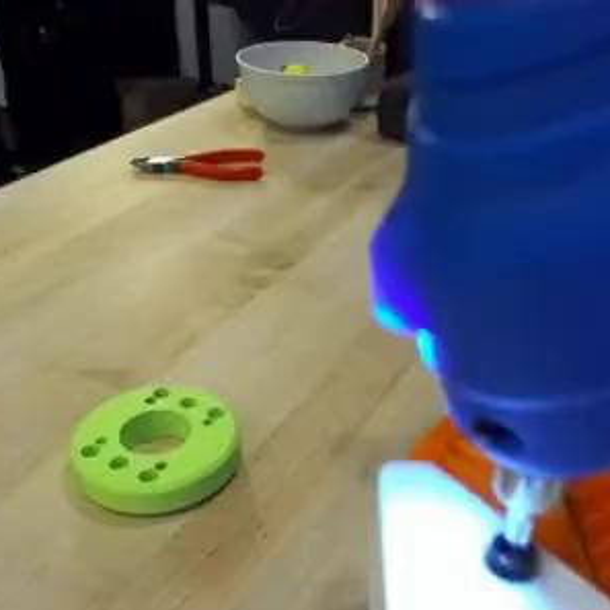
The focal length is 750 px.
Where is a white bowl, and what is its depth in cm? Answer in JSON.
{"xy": [300, 101], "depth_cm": 81.8}
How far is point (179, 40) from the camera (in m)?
2.381
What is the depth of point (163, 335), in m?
0.514
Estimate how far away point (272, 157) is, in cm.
80.0
